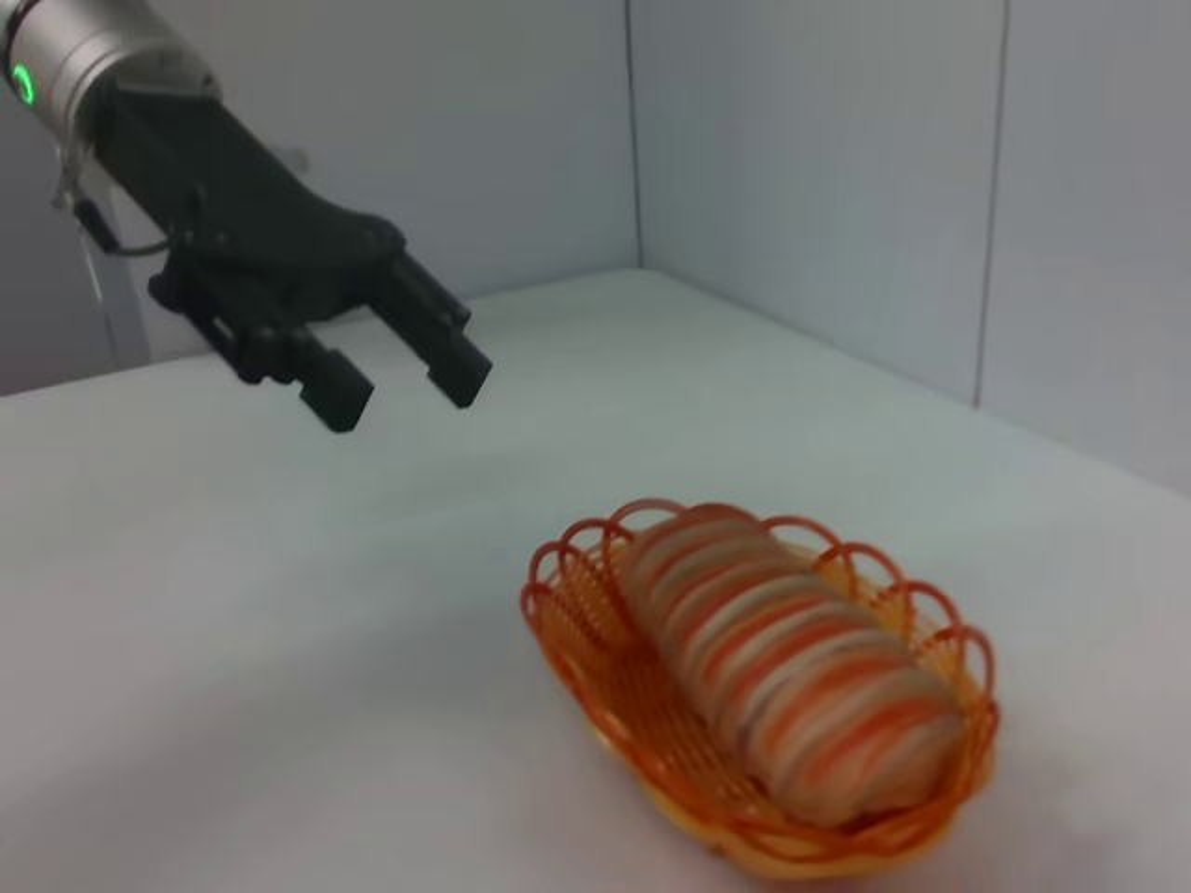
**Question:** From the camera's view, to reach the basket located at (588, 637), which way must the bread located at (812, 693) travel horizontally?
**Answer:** left

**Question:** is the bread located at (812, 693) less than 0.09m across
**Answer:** yep

